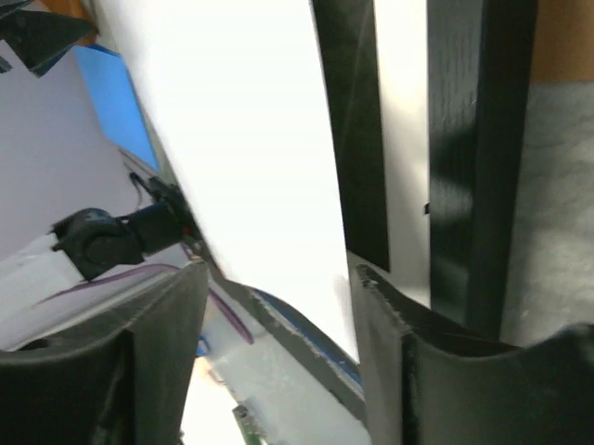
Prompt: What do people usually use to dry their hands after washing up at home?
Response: A towel

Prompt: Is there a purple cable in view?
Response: Yes, on the left side.

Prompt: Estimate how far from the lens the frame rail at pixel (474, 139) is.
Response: Its depth is about 5 inches.

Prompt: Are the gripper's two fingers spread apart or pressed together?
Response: Spread apart

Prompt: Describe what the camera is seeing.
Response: A large, plain white panel runs down the middle of the view, next to long black and pale bars on the right. Two dark gripper fingers reach in from the bottom corners. On the left there are a purple cable, some black equipment and a bit of something blue, all a little blurry.

